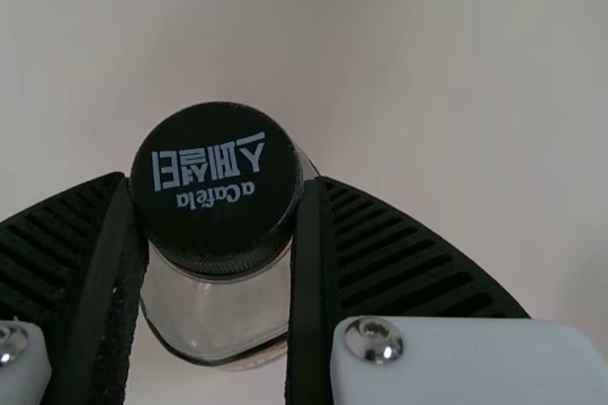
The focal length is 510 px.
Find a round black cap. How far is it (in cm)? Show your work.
Pixel: (218, 181)
Opposite edges: (216, 102), (216, 275)
Size in the image = 275 - 102 = 173 px
Physical size ≈ 4.1 cm
Depth = focal length * physical size / size in the image = 510 * 4.1 / 173 = 12.1 cm
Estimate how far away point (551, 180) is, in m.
0.318
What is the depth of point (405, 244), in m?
0.096
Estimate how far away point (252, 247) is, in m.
0.109
